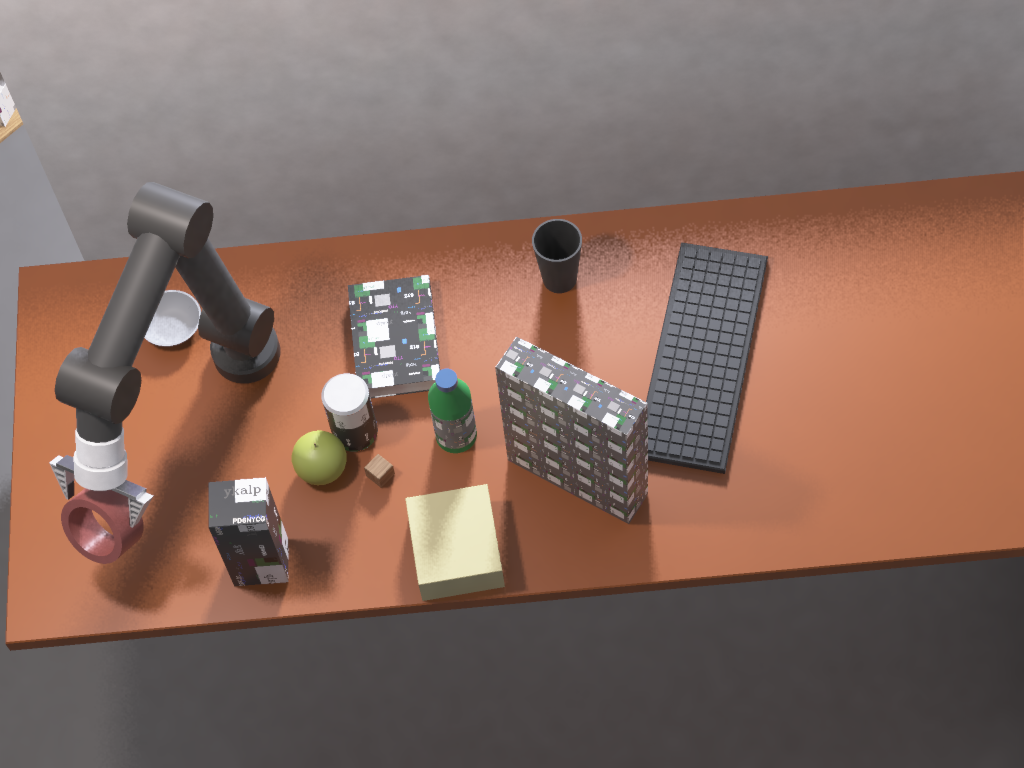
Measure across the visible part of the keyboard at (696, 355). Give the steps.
True span ≈ 12.8 cm
Edge pixels: (658, 348), (745, 365)
Apparent span = √((745 − 658)² + (365 − 348)²) = 89 px
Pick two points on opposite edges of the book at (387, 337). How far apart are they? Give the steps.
True span ≈ 12.1 cm
Edge pixels: (353, 342), (435, 332)
Apparent span = √((435 − 353)² + (342 − 332)²) = 83 px
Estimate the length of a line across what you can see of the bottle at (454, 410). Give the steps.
True span ≈ 5.7 cm
Edge pixels: (431, 414), (472, 407)
Apparent span = √((472 − 431)² + (414 − 407)²) = 42 px
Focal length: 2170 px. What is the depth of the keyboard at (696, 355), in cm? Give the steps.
Distance from the camera = focal length × true span / apparent span = 2170 × 12.8 / 89 = 312.1 cm
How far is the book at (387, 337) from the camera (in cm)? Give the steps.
Distance from the camera = focal length × true span / apparent span = 2170 × 12.1 / 83 = 316.3 cm
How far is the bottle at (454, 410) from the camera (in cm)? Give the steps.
Distance from the camera = focal length × true span / apparent span = 2170 × 5.7 / 42 = 294.5 cm
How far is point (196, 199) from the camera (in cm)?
275.2
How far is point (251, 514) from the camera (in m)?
2.842
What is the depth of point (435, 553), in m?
2.956
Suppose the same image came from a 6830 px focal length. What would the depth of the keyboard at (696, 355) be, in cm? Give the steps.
Distance from the camera = focal length × true span / apparent span = 6830 × 12.8 / 89 = 982.3 cm
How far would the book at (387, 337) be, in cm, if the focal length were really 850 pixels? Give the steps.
Distance from the camera = focal length × true span / apparent span = 850 × 12.1 / 83 = 123.9 cm
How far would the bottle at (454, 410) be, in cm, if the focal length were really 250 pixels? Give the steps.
Distance from the camera = focal length × true span / apparent span = 250 × 5.7 / 42 = 33.9 cm
